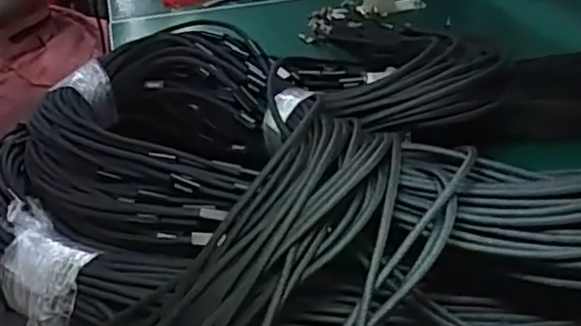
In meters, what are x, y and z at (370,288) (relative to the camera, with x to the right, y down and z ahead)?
(0.032, 0.050, 0.259)

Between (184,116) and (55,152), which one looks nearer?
(55,152)

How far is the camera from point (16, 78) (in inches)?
42.45

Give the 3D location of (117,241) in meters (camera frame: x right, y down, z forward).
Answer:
(-0.102, 0.046, 0.359)

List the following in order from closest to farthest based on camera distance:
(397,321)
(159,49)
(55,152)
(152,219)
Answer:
1. (397,321)
2. (152,219)
3. (55,152)
4. (159,49)

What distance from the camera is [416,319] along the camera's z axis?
0.31 metres

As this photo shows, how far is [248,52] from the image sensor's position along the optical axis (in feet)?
1.38

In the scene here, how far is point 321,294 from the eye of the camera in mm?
326

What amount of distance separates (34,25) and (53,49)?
0.06 m

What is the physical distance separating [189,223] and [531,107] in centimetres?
33.4

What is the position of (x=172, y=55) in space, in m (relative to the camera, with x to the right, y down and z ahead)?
(-0.085, -0.077, 0.436)

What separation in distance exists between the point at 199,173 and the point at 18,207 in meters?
0.12

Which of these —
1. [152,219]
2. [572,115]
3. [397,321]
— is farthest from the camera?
[572,115]

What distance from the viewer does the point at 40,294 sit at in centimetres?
33.7

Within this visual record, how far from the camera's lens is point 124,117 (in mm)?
461

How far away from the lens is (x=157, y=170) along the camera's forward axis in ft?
1.20

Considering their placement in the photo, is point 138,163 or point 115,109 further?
point 115,109

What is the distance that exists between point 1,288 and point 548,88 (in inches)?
17.89

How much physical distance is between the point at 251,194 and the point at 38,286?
0.14m

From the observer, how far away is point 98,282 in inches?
12.97

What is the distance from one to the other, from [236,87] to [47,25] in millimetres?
952

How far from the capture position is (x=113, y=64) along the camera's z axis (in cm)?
45.1

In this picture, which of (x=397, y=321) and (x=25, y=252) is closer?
(x=397, y=321)
